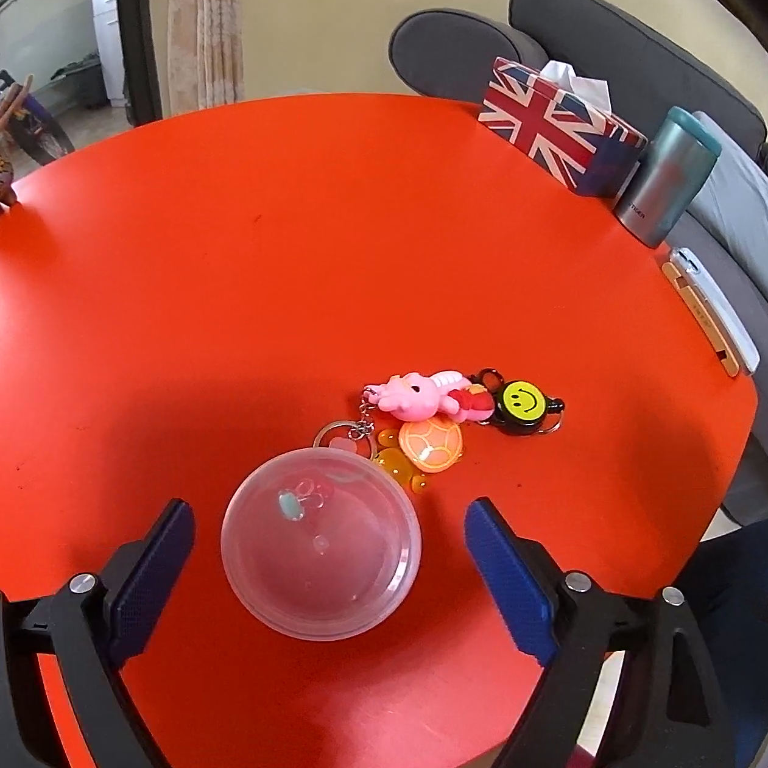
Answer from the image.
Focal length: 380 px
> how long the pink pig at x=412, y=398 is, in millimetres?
46
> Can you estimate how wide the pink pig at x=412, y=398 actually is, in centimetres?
1.5
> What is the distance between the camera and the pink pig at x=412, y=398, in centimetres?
12.8
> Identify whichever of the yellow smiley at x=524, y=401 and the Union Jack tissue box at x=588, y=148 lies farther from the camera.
Union Jack tissue box
